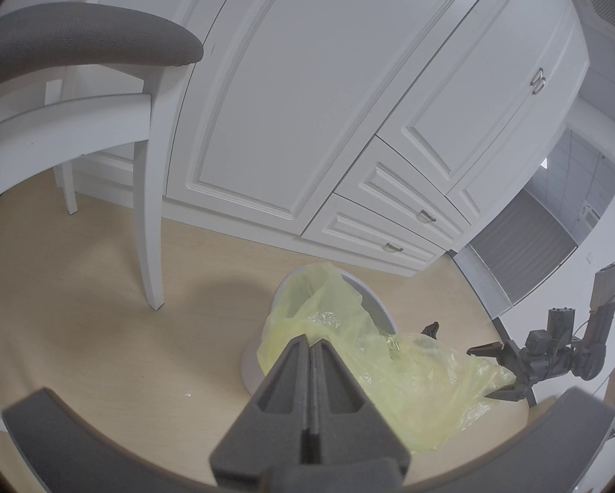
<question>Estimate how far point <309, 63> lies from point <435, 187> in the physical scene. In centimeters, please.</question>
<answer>52.6</answer>
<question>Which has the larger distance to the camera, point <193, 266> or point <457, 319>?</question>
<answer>point <457, 319></answer>
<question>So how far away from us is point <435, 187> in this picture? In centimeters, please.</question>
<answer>55.1</answer>
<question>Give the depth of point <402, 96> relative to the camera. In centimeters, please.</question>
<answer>33.4</answer>
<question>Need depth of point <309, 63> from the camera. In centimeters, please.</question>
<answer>27.0</answer>
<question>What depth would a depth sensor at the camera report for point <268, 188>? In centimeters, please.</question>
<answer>46.6</answer>
